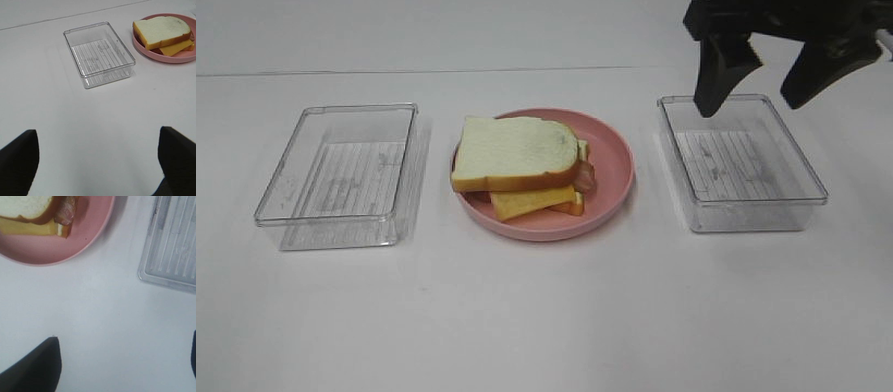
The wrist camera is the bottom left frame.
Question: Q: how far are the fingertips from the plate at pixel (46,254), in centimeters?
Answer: roughly 23.0 centimeters

